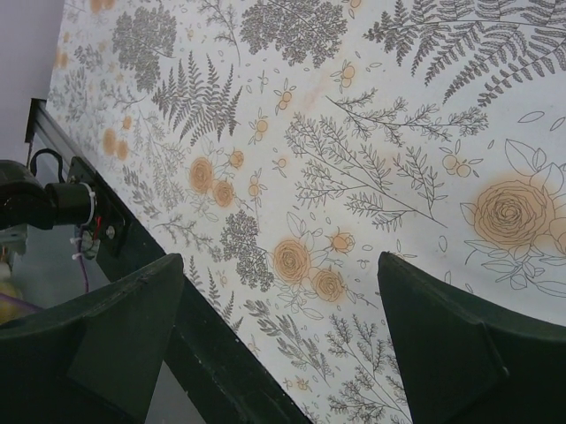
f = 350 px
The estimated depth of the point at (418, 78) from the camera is 23.8 cm.
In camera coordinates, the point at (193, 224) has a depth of 39.4 cm.
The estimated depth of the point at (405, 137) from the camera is 24.6 cm.
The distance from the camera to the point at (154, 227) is 44.1 cm.
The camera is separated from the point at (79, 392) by 7.4 cm.
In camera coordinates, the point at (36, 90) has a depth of 66.5 cm.
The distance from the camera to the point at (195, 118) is 38.4 cm.
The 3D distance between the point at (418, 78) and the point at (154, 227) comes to 34.6 cm.
